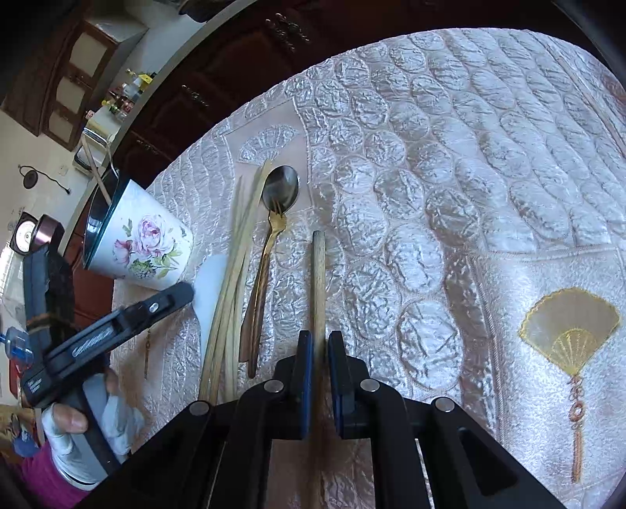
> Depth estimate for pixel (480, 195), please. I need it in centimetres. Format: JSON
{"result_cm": 11.0}
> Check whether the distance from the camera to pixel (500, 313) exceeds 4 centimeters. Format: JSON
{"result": true}
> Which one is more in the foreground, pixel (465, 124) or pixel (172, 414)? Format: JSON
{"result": "pixel (465, 124)"}
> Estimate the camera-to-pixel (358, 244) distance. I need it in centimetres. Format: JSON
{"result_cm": 14.2}
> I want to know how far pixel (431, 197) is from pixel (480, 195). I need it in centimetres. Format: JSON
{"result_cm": 3.1}
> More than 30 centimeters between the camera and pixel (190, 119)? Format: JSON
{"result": true}
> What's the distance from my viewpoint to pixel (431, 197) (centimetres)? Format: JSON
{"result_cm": 12.7}
